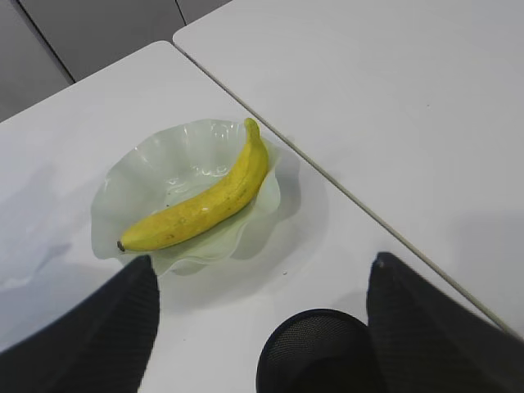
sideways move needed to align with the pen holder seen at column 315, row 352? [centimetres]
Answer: 4.6 centimetres right, approximately.
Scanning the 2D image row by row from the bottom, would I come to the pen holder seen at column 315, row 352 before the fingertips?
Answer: Yes.
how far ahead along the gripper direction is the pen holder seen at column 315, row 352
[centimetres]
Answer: I'd say 13.4 centimetres.
